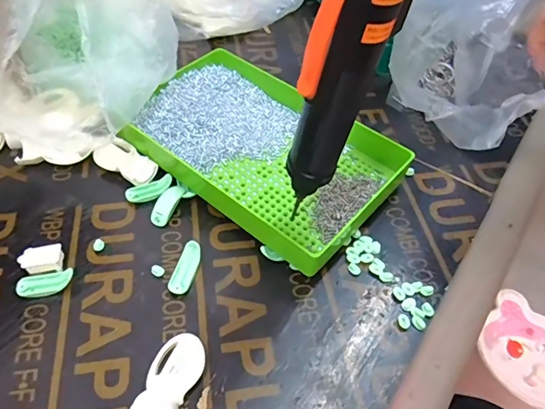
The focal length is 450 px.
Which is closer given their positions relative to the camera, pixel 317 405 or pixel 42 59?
pixel 317 405

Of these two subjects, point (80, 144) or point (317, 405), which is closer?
point (317, 405)

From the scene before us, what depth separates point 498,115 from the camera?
0.410m

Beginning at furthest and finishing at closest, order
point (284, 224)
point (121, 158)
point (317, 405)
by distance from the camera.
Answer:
point (121, 158)
point (284, 224)
point (317, 405)

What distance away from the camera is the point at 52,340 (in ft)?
1.027

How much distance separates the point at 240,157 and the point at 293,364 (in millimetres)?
192

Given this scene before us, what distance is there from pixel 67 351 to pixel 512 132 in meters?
0.463

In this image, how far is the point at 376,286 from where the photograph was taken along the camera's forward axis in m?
0.352

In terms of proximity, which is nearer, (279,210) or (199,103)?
(279,210)

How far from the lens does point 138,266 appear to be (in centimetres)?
35.4

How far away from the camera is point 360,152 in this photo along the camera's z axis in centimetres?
42.7

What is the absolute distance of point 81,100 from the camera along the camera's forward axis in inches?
16.86

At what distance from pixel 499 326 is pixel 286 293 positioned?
721 mm

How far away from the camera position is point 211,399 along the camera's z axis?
0.294 metres

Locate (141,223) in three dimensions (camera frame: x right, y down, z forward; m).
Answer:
(-0.112, 0.016, 0.380)

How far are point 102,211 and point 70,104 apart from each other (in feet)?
0.393

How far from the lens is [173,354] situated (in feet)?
0.990

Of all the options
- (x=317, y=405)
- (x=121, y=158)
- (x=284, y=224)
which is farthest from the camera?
(x=121, y=158)

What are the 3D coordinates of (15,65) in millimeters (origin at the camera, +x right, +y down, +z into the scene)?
(-229, -124, 399)

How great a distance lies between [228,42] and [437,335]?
1.389ft

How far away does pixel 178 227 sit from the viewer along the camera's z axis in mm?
381

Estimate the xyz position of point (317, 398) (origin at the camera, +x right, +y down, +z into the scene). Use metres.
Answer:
(0.030, 0.129, 0.298)

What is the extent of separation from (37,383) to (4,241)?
0.130 meters
